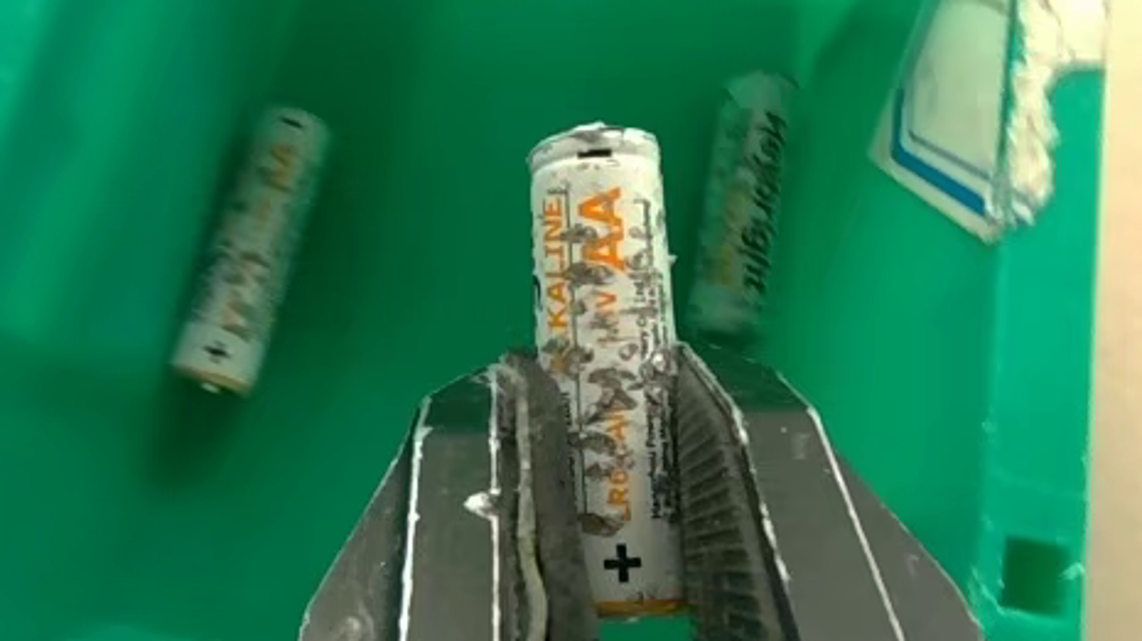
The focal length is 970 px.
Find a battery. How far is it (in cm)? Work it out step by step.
Pixel: (600, 246)
Edge pixels: (597, 123), (616, 614)
Size in pixels = sqrt((616 - 597)^2 + (614 - 123)^2) = 491 px
Real size: about 4.9 cm
Depth = focal length * real size / size in pixels = 970 * 4.9 / 491 = 9.7 cm
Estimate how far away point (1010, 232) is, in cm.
10.9
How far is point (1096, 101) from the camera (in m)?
0.115
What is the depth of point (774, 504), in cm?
6.6
